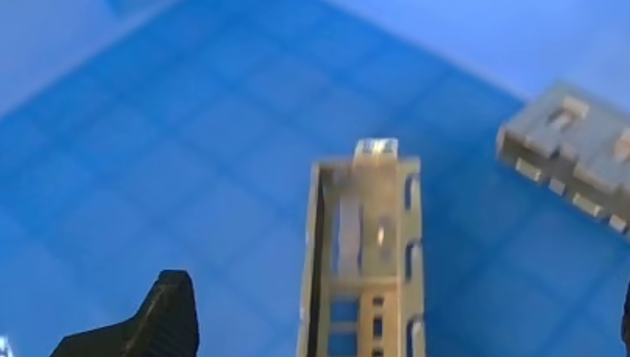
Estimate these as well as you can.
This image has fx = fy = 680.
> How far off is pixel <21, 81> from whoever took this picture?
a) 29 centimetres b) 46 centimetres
a
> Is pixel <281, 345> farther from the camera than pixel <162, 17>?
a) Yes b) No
b
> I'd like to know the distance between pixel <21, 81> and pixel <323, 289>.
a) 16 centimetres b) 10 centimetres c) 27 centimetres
a
